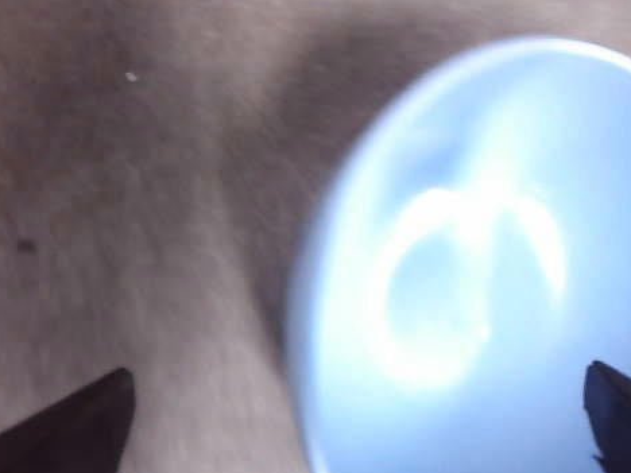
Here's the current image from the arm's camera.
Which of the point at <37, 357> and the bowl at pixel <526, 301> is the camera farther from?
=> bowl at pixel <526, 301>
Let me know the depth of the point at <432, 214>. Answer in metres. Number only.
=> 0.180
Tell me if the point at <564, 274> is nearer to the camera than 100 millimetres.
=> No
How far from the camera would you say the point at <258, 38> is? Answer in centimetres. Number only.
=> 17.1
